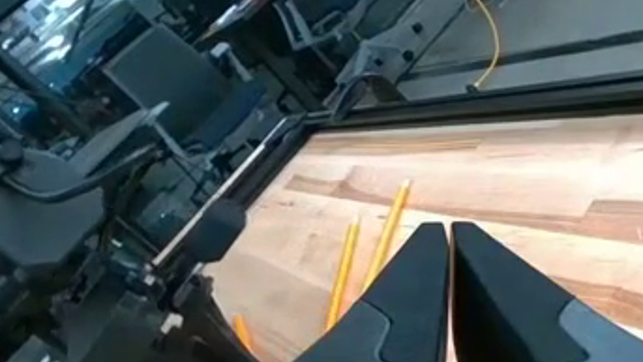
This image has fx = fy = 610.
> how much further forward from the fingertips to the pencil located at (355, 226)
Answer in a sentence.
Ignoring sideways offset, the pencil located at (355, 226) is ahead of the fingertips along the gripper's pointing direction by 37.1cm.
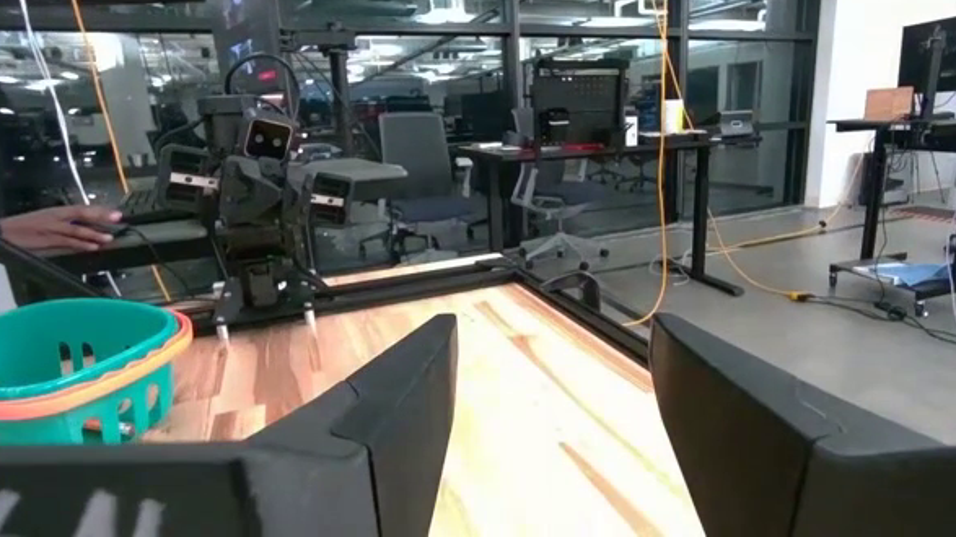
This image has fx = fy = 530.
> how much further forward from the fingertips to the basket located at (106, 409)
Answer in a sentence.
Ignoring sideways offset, the basket located at (106, 409) is ahead of the fingertips along the gripper's pointing direction by 23.5cm.
